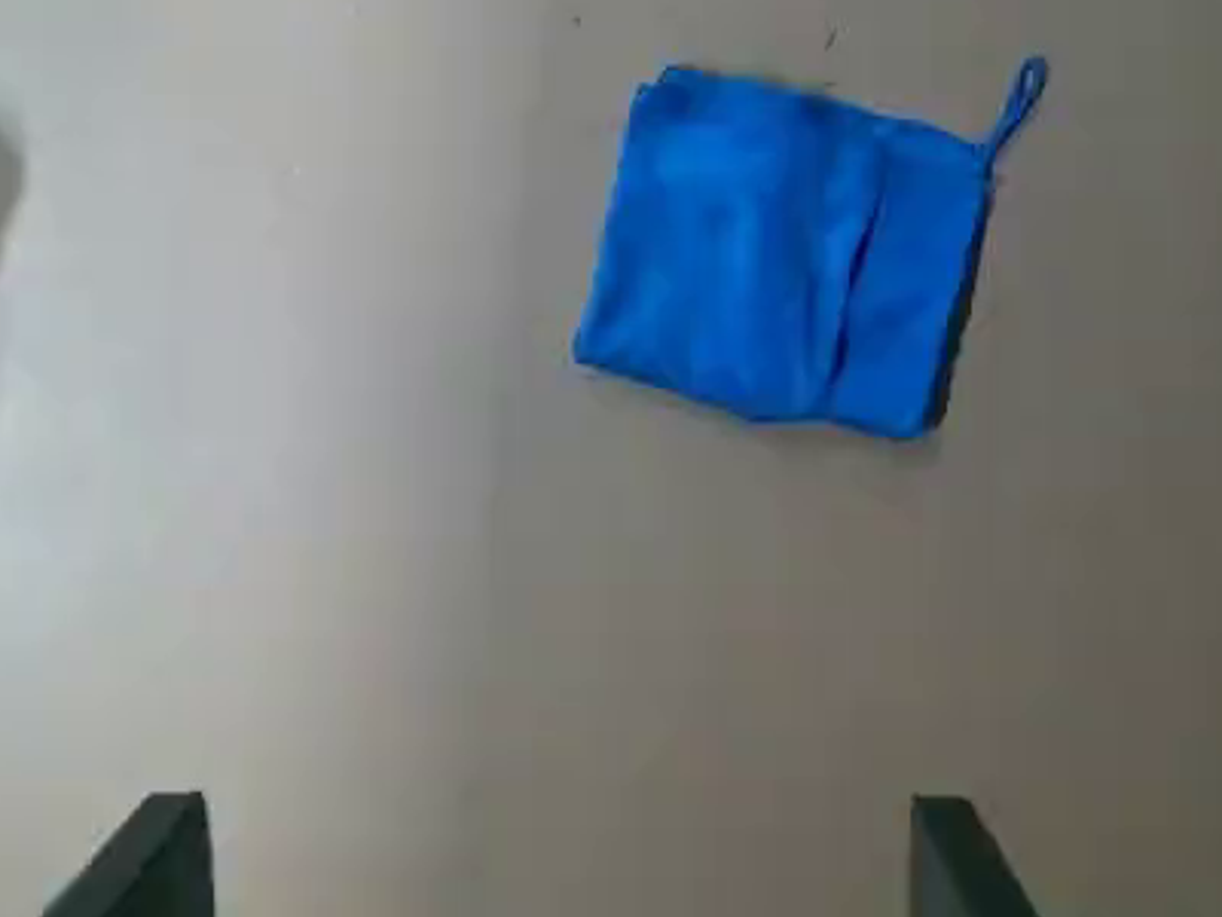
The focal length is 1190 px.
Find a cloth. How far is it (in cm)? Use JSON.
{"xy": [789, 233], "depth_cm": 54.5}
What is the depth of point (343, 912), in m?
0.62
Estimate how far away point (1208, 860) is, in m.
0.59
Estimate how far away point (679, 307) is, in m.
0.55
